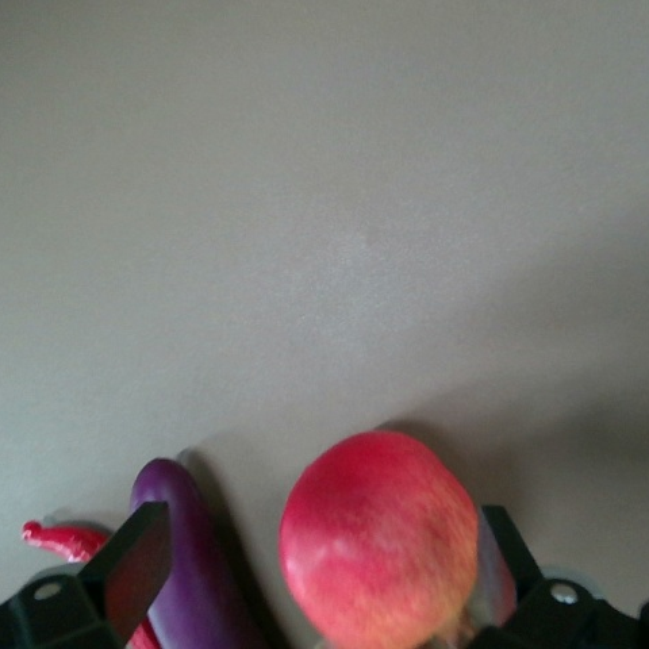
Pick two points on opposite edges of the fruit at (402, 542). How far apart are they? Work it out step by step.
True span ≈ 7.0 cm
Edge pixels: (297, 602), (473, 503)
Span in pixels = sqrt((473 - 297)^2 + (602 - 503)^2) = 202 px
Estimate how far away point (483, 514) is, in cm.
13.9
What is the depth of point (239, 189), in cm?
24.3
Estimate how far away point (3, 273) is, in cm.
29.1
